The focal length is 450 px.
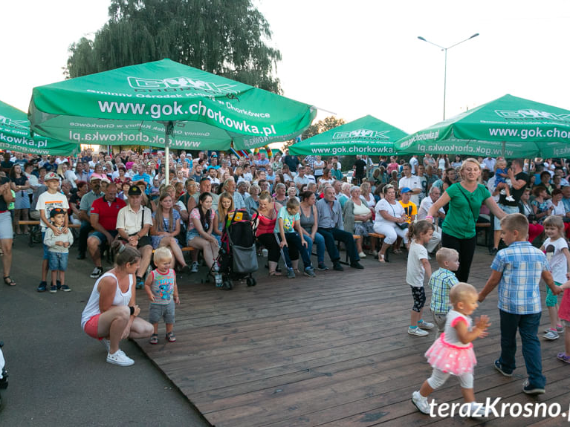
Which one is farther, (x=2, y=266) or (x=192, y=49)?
(x=192, y=49)

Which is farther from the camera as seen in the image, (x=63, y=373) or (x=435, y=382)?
(x=63, y=373)

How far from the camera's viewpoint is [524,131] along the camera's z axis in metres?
7.77

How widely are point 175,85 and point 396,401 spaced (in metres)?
4.36

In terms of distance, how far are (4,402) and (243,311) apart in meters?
2.80

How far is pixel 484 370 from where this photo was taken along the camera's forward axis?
12.8 feet

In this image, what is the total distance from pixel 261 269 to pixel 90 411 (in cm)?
497

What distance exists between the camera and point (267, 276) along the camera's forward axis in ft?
24.8

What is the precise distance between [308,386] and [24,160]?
1419cm

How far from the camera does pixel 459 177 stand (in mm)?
10866

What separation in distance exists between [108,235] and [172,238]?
1092 millimetres

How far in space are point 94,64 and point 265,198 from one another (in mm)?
22240

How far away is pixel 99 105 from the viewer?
493 centimetres

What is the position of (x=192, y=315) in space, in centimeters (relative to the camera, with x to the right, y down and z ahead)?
(-111, 121, 539)

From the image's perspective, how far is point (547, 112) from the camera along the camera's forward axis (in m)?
8.42

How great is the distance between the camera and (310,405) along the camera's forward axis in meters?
3.28

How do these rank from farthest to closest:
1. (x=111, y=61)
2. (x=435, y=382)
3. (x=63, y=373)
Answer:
(x=111, y=61)
(x=63, y=373)
(x=435, y=382)

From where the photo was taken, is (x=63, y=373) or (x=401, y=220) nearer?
(x=63, y=373)

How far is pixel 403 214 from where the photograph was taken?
368 inches

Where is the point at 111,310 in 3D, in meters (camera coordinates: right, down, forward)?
(-1.56, 0.87, 4.03)

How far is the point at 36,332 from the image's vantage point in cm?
468

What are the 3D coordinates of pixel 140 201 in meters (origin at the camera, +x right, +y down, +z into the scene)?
(-2.18, -0.18, 6.82)

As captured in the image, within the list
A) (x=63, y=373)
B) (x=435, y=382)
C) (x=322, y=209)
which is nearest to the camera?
(x=435, y=382)
